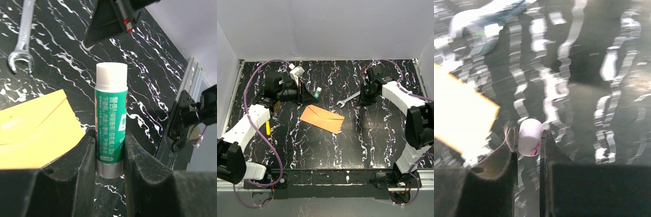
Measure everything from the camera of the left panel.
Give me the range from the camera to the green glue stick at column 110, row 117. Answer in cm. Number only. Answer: 11.2
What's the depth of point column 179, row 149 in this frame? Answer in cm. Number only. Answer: 55.2
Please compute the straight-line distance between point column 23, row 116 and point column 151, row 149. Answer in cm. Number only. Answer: 30.8
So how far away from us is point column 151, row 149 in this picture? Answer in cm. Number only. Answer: 48.7
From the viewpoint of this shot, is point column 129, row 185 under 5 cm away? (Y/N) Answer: N
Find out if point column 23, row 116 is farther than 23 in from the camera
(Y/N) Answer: N
